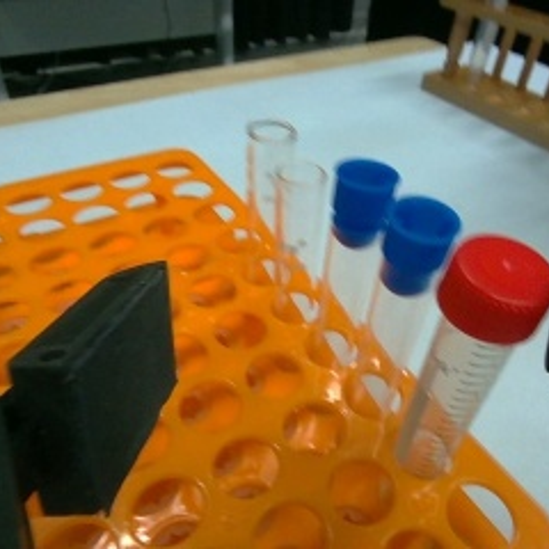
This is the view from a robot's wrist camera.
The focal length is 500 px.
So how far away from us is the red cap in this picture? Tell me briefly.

Looks like 0.088 metres.

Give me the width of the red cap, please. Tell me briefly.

The red cap: about 0.018 metres.

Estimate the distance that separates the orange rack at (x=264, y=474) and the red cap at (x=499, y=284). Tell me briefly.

Around 0.086 metres, point to point.

